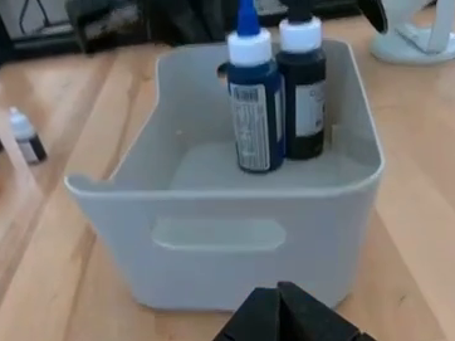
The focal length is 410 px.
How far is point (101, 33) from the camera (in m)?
0.325
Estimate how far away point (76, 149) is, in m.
0.378
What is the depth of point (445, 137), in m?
0.326
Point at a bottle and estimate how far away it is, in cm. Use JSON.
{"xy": [253, 73], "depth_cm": 25.5}
